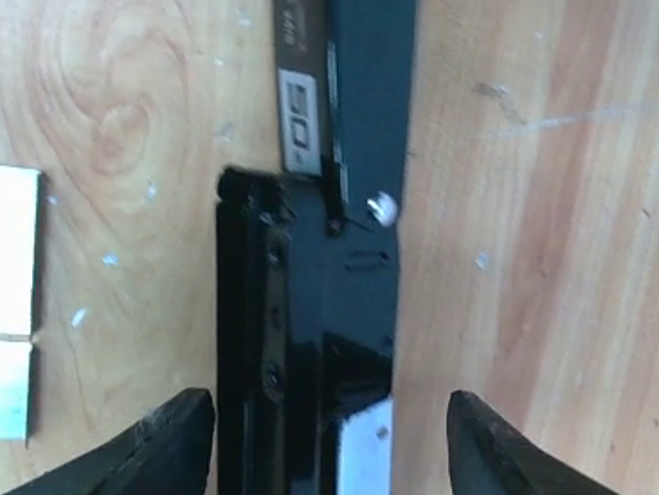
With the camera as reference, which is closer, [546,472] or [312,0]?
[546,472]

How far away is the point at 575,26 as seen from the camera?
165 millimetres

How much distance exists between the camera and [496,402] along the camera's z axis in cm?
17.7

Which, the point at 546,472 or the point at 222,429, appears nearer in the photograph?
the point at 546,472

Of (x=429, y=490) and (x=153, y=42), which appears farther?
(x=429, y=490)

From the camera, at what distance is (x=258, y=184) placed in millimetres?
135

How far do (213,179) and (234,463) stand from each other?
0.06 meters

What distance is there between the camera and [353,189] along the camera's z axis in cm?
13.1

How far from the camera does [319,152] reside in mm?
134

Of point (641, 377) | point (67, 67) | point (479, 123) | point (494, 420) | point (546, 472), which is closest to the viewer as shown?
point (546, 472)

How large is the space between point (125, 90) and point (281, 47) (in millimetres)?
33

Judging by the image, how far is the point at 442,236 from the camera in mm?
166

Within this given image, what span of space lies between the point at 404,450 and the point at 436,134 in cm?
7.8

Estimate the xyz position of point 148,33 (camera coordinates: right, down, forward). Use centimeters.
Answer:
(-3.6, -4.2, 14.5)

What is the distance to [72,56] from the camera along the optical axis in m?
0.14

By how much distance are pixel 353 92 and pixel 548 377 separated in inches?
3.78

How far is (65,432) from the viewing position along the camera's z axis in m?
0.15

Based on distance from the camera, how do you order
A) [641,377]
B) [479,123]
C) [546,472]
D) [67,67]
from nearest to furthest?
[546,472] < [67,67] < [479,123] < [641,377]

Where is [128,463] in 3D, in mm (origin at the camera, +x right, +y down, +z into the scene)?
(-29, 31, 100)

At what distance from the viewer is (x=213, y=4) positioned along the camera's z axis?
5.77 inches

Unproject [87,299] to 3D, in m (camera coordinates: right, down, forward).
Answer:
(-0.051, 0.011, 0.150)

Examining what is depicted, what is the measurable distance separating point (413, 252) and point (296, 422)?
51mm
